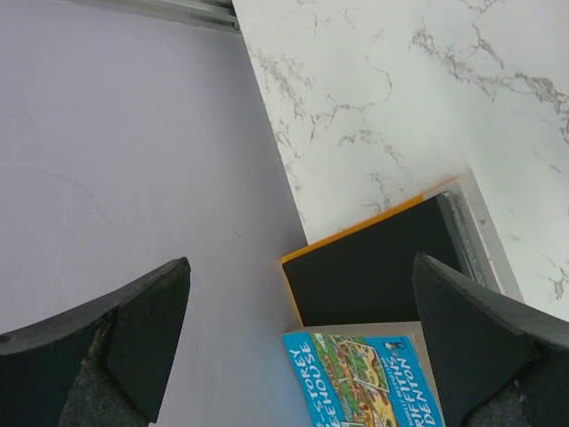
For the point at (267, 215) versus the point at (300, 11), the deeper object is the point at (267, 215).
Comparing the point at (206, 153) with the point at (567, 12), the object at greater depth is the point at (206, 153).
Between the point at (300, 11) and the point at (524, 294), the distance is 31.7 centimetres.
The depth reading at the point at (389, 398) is 29.3 centimetres.
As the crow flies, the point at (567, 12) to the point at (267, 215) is 33.5 centimetres.
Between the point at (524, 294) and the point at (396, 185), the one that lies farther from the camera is the point at (396, 185).
